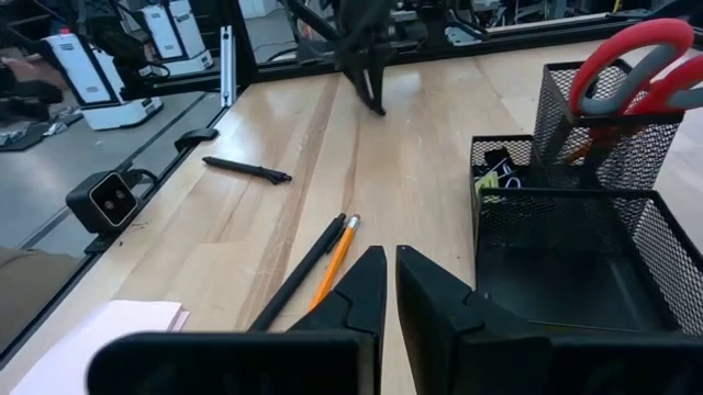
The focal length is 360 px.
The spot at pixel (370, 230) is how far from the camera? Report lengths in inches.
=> Approx. 11.8in
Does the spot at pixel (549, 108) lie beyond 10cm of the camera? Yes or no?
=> Yes
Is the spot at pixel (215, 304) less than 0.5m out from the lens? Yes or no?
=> Yes
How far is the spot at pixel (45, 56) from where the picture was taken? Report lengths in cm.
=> Approx. 275.4cm
